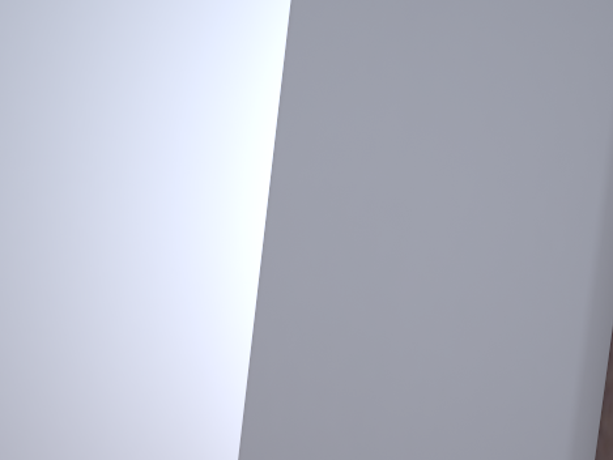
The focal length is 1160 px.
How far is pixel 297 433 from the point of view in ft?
5.30

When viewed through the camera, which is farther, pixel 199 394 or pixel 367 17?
pixel 199 394

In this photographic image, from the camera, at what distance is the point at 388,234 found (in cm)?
149

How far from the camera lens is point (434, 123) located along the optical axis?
1431mm

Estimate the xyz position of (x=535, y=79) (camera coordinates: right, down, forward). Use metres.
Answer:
(0.26, -0.17, 1.29)

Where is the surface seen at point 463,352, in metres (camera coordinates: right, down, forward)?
(0.18, 0.14, 1.35)

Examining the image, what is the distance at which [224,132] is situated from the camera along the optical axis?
3.90m

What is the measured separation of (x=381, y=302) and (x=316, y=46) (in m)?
0.40

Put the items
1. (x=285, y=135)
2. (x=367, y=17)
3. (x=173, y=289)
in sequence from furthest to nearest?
(x=173, y=289)
(x=285, y=135)
(x=367, y=17)

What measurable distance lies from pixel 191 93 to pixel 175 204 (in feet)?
1.19

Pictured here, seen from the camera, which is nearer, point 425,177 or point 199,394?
point 425,177

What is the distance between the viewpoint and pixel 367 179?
153 cm

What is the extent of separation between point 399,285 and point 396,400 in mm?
145

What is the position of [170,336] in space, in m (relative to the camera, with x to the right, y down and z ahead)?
(-0.45, 0.35, 3.85)

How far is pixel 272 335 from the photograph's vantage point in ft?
5.54

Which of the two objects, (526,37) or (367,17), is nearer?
(526,37)

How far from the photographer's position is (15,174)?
11.6 ft

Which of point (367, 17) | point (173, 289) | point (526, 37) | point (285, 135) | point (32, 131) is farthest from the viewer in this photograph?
point (173, 289)

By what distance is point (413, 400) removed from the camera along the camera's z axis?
4.64 feet

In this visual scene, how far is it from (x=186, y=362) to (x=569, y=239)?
9.11ft

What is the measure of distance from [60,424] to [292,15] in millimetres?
2268

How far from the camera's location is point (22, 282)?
3.56 meters

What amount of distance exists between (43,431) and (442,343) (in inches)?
98.3
